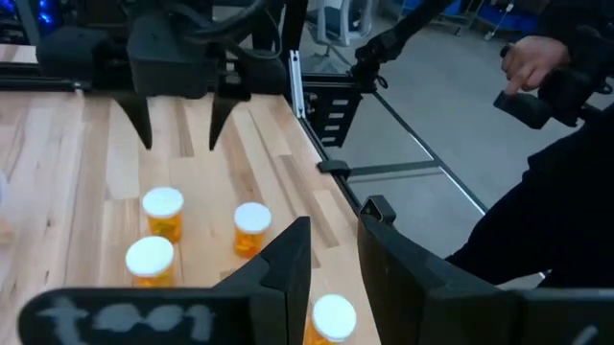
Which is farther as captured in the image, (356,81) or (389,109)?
(389,109)

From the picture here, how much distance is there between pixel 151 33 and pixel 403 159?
7.017 feet

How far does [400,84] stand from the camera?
317.8cm

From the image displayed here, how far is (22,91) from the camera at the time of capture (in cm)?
56.2

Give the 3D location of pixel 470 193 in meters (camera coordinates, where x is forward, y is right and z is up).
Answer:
(2.073, 1.082, -0.119)

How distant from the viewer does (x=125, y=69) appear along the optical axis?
0.259 m

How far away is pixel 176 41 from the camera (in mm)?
207

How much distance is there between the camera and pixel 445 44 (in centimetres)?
473.4

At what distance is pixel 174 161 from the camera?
1.700ft

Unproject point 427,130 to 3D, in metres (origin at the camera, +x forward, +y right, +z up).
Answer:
(2.586, 0.985, 0.372)

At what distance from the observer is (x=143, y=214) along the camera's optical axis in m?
0.429

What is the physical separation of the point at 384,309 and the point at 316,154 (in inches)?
21.36

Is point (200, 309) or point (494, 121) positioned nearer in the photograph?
point (200, 309)

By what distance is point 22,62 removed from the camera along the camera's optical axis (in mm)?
616

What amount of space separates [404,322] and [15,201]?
0.522 m

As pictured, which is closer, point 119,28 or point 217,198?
point 217,198

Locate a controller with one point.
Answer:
(524, 108)

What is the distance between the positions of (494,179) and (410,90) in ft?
4.201
